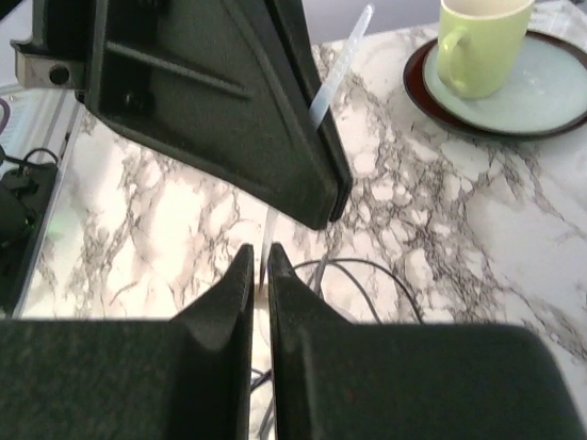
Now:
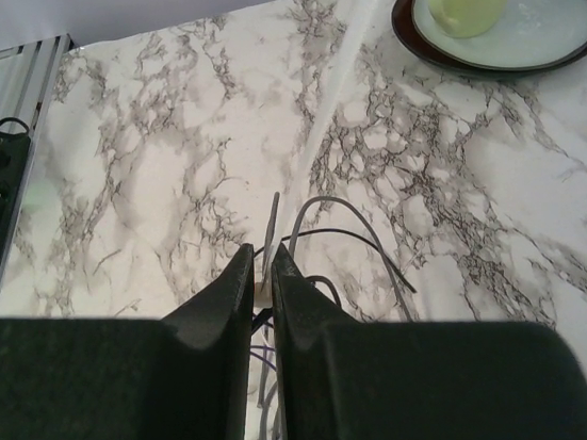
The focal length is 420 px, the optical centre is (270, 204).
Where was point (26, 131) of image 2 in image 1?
[54, 161]
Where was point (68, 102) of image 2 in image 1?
[95, 135]
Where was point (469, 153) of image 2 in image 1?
[470, 211]
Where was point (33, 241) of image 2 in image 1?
[55, 268]
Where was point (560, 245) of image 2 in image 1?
[553, 307]
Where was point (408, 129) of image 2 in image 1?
[414, 183]
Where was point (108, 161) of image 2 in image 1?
[129, 195]
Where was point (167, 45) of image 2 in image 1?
hidden
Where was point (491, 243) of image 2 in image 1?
[487, 301]
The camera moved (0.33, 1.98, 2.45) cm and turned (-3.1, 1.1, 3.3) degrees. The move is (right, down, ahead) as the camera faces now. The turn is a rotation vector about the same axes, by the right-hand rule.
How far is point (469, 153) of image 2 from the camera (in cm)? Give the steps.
In image 1: (470, 211)
Lens distortion: small
Without the rotation = (470, 211) rotated by (3.1, -1.1, -3.3) degrees = (460, 177)
Shift in y = 177 - 153 = 24 px
Pixels from centre = 177 - 204 = -27 px
Depth = (focal length · move down - pixels from centre · move ahead) / shift = (420 · 1.98 - (-27) · 2.45) / 24 = (831.6 - (-66.15)) / 24 = 897.75 / 24 = 37.4 cm
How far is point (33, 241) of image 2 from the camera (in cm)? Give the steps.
In image 1: (55, 268)
Lens distortion: small
Without the rotation = (55, 268) rotated by (3.1, -1.1, -3.3) degrees = (50, 258)
Shift in x = 50 - 33 = 17 px
Pixels from centre = 50 - 270 = -220 px
Depth = (focal length · move right - pixels from centre · move ahead) / shift = (420 · 0.33 - (-220) · 2.45) / 17 = (138.6 - (-539)) / 17 = 677.6 / 17 = 39.9 cm
